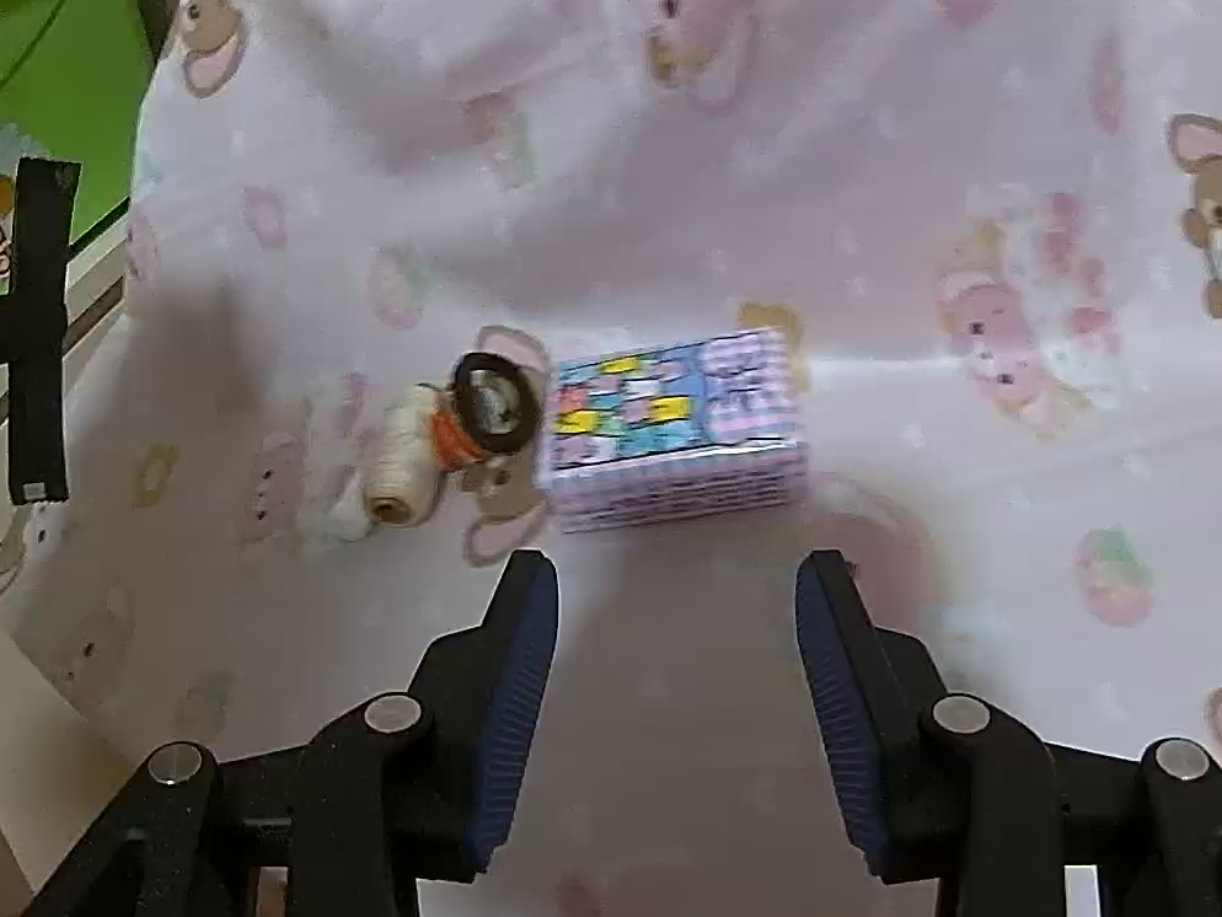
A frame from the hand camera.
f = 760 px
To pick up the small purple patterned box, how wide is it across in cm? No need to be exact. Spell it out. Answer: seven centimetres
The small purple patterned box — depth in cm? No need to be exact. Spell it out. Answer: twenty centimetres
